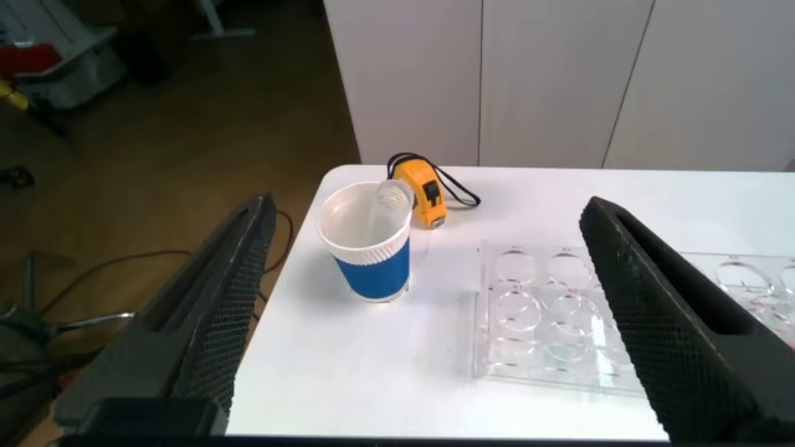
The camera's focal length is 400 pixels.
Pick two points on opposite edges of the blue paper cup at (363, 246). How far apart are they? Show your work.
Physical size ~ 10.1 cm
Opposite edges: (361, 296), (367, 182)
Size in the image = sqrt((367 - 361)**2 + (296 - 182)**2) = 114 px
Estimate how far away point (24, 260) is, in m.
1.63
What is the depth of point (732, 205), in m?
0.39
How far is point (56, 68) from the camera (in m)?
2.37
